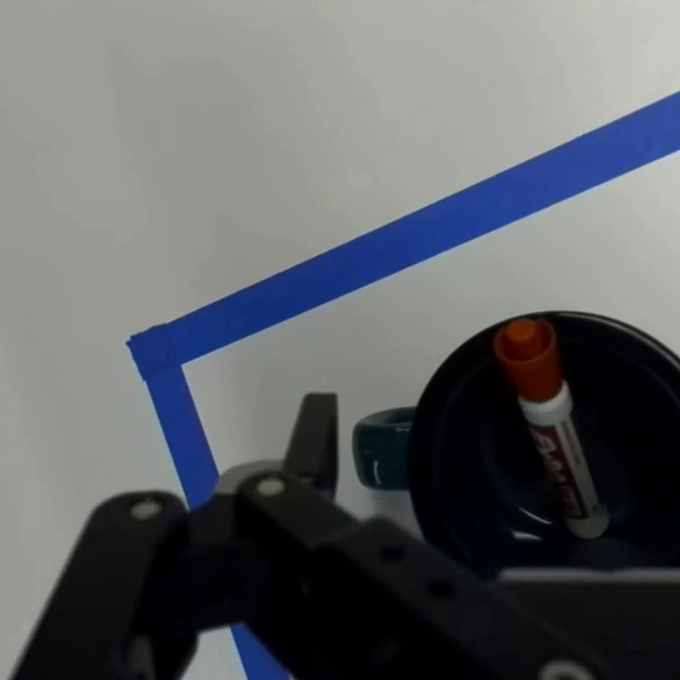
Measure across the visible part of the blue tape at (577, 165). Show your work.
Actual span ≈ 2.3 cm
Endpoints: (567, 142), (587, 189)
Apparent span = √((587 − 567)² + (189 − 142)²) = 51 px
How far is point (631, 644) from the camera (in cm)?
8.4
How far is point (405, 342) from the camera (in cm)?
32.9
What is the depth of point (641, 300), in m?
0.300
